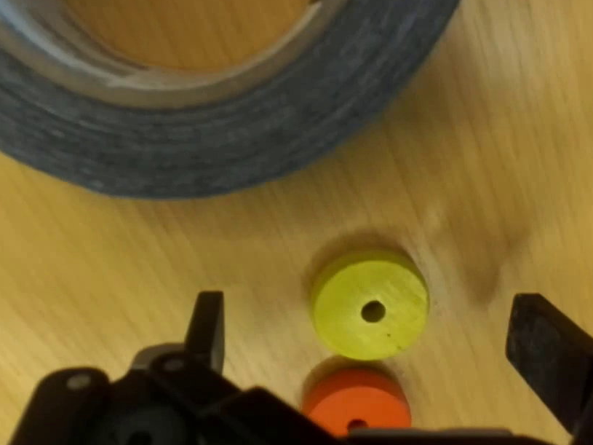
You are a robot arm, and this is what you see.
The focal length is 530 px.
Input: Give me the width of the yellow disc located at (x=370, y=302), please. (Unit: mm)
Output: 36 millimetres
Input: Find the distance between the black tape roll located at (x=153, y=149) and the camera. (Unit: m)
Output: 0.108 metres
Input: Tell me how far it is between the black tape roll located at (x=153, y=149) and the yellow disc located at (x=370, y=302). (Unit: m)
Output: 0.091 metres
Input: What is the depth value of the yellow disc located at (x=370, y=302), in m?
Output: 0.169 metres
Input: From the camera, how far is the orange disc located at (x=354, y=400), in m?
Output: 0.178 metres
